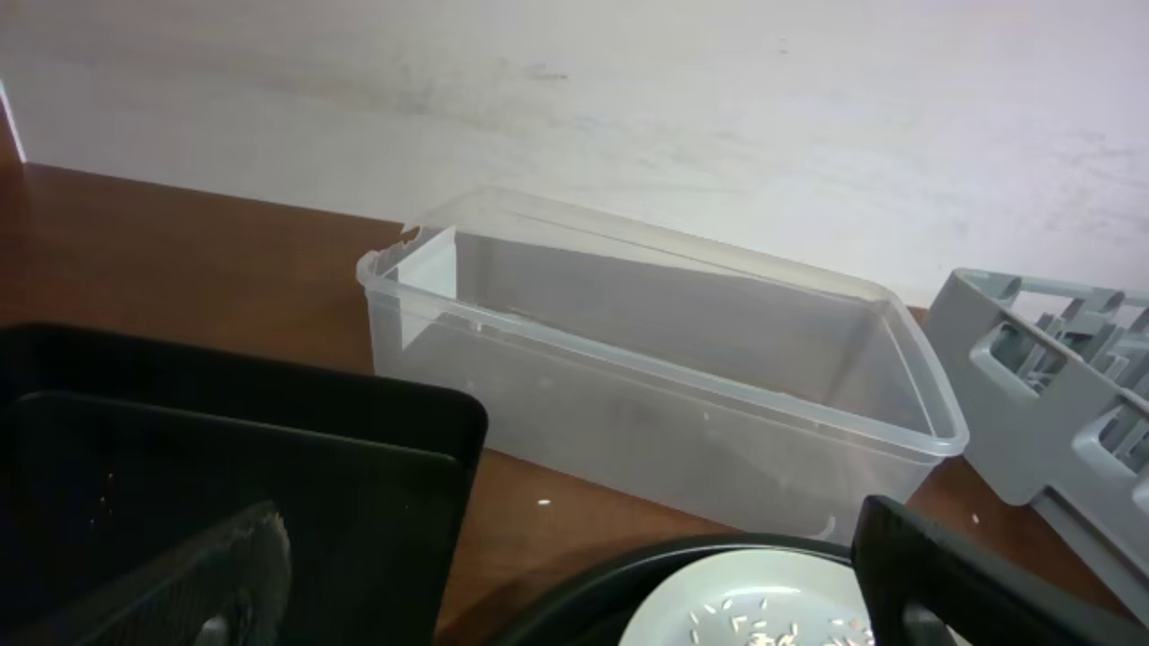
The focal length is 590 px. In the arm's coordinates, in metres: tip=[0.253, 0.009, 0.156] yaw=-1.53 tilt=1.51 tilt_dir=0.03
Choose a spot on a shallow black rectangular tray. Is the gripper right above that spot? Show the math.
Shallow black rectangular tray: pixel (214, 469)
Going straight down, the gripper lands: below the picture
Offset right in the picture ≈ -0.158 m
Offset up in the picture ≈ 0.153 m
Picture right, in the arm's axes = (cos(yaw), sin(yaw)) = (cos(-1.53), sin(-1.53)) = (0.041, -0.999)
Picture up, in the arm's axes = (-sin(yaw), cos(yaw)) = (0.999, 0.041)
Move = offset right · picture right + offset up · picture up = -0.158 · (0.041, -0.999) + 0.153 · (0.999, 0.041) = (0.146, 0.164) m
New position = tip + move = (0.253, 0.009) + (0.146, 0.164) = (0.399, 0.173) m
Length of the move = √(0.146² + 0.164²) = 0.220 m
Lined up (within 0.02 m)? 0.220 ≥ 0.02, so no
